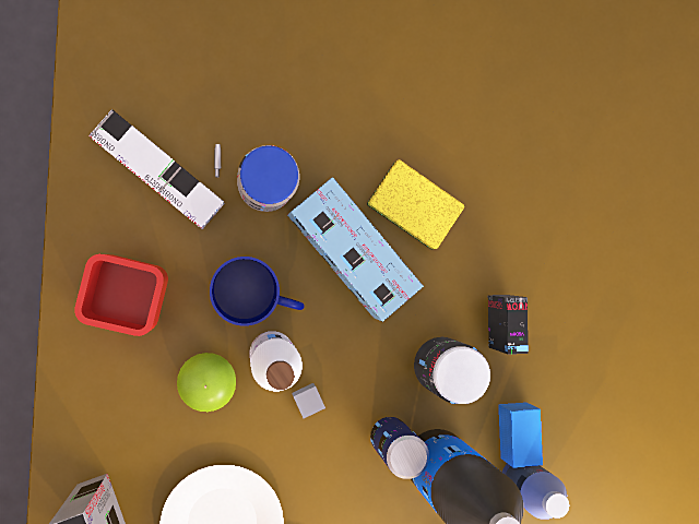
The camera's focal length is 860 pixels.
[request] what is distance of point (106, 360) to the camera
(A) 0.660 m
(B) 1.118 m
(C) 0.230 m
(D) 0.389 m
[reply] B
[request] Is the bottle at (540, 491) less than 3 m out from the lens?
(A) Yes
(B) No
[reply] A
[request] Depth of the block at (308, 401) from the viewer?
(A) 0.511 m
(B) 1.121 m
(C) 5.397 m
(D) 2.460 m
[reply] B
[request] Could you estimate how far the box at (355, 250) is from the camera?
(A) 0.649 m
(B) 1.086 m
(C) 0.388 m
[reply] B
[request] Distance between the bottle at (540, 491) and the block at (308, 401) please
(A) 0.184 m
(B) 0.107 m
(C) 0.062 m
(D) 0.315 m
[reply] D
